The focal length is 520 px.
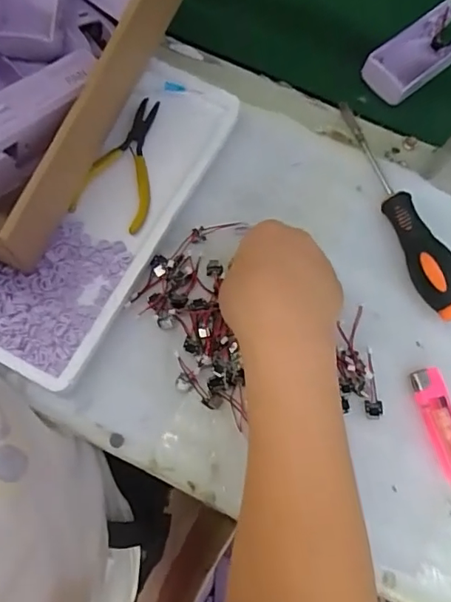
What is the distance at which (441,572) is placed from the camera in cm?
36.3

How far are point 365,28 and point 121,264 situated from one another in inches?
14.57

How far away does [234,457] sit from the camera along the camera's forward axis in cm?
36.9

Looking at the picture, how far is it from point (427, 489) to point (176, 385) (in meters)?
0.191

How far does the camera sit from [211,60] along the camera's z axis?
471mm

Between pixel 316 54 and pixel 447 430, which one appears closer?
pixel 447 430

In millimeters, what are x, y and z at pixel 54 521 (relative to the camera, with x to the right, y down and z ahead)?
(-101, 130, 294)

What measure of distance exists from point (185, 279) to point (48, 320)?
0.351ft

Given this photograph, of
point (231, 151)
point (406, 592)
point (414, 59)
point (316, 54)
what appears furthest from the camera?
point (316, 54)

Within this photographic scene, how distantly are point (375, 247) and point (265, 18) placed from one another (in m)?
0.266

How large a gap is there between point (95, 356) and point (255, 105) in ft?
0.835

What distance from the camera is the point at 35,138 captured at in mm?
330

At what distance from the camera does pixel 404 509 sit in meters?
0.374

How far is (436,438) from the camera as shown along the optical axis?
1.259 feet

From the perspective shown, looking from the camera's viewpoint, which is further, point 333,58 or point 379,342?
point 333,58

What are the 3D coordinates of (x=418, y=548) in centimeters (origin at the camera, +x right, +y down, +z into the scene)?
(13.1, 17.1, 36.7)

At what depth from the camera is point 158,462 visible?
0.365 m

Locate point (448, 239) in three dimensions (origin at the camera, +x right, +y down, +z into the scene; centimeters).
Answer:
(17.4, -4.7, 43.8)

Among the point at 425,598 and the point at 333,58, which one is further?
the point at 333,58

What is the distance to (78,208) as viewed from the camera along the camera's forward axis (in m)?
0.392

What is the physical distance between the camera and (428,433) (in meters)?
0.385

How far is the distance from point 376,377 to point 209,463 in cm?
13.8

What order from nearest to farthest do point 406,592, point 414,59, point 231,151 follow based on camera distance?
point 406,592 < point 231,151 < point 414,59
